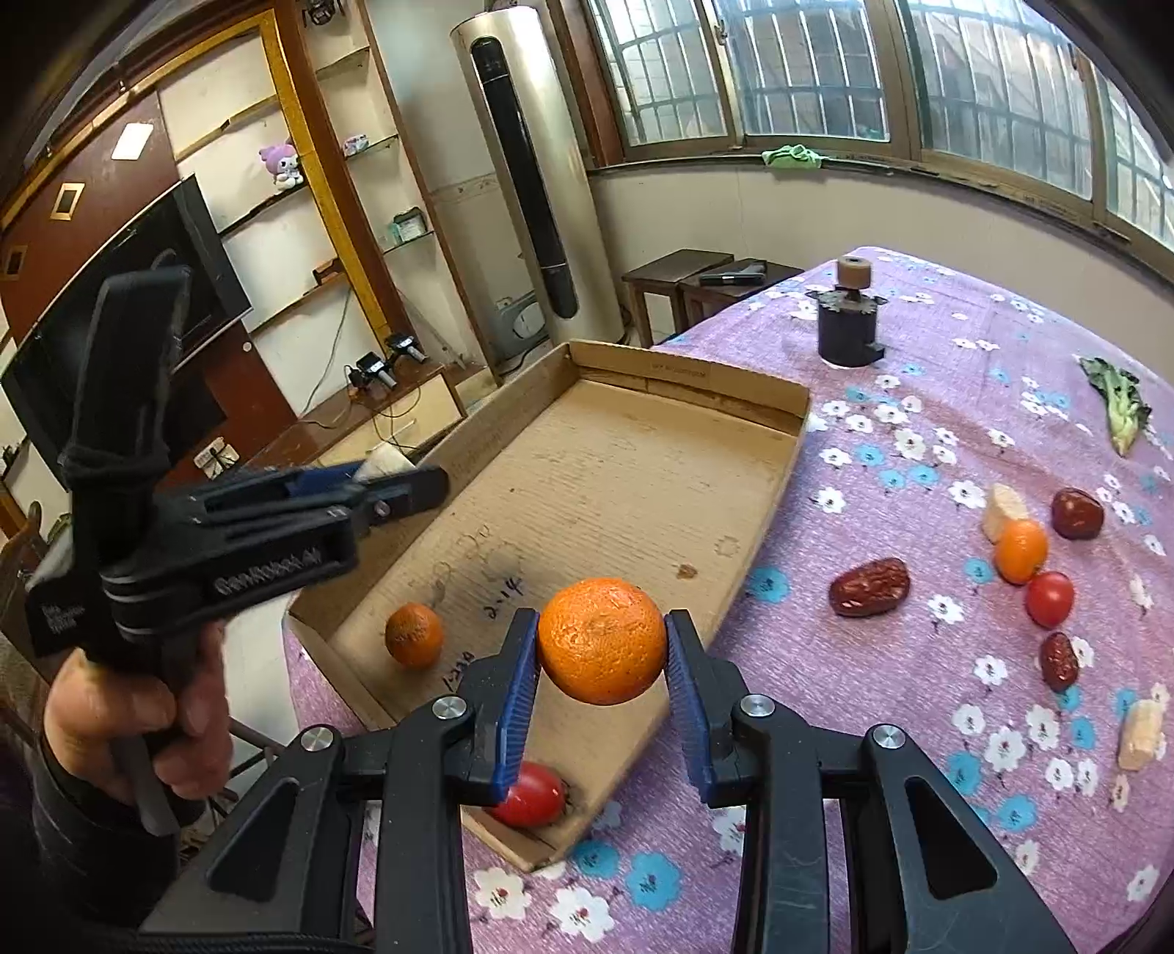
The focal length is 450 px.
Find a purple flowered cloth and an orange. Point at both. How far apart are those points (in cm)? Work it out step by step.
Purple flowered cloth: pixel (980, 392), depth ≈ 28.0 cm
Orange: pixel (601, 630), depth ≈ 10.5 cm
Offset across the image ≈ 35.6 cm
Depth offset = 28.0 − 10.5 = 17.5 cm
Total distance = √(offset across the image² + depth offset²) = √(35.6² + 17.5²) = 39.7 cm
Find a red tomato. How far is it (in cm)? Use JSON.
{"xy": [536, 800], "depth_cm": 14.7}
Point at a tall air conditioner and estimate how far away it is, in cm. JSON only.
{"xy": [585, 306], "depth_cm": 186.9}
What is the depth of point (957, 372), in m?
0.304
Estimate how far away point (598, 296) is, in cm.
186.5
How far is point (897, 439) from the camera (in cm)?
26.8
